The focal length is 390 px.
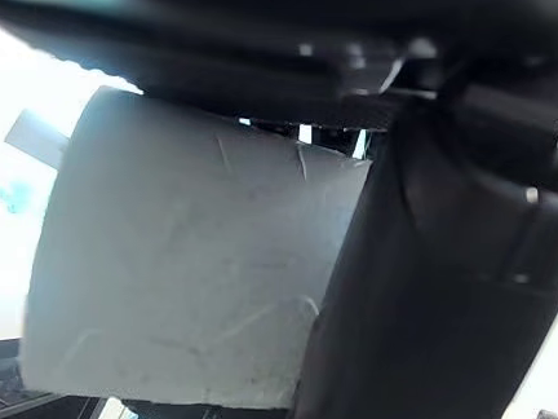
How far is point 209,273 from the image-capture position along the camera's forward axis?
0.07 metres

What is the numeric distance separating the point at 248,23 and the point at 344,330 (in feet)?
0.15

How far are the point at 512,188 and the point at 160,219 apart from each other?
58 mm

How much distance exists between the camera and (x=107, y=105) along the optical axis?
0.08 m

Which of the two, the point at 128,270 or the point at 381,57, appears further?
the point at 128,270

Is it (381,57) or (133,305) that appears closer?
(381,57)

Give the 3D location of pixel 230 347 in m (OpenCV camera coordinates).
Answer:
(-0.009, 0.025, 0.075)

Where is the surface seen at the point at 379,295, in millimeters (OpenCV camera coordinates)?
(15, 13, 58)

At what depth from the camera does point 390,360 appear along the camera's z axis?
5.9 centimetres

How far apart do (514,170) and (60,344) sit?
0.08 m

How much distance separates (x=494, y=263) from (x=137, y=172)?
0.06 m

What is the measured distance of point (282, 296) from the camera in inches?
2.96

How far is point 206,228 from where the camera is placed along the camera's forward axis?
0.248 ft

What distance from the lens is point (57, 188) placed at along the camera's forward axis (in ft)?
0.24

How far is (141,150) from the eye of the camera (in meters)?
0.08

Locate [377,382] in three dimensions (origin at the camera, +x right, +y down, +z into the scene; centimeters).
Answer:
(1.6, 2.7, 6.1)

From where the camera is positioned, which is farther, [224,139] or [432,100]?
[224,139]

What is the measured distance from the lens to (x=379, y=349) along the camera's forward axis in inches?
2.34

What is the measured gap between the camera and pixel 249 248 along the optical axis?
7.6cm

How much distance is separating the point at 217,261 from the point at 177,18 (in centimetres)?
4.0

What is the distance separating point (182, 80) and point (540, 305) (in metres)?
0.07
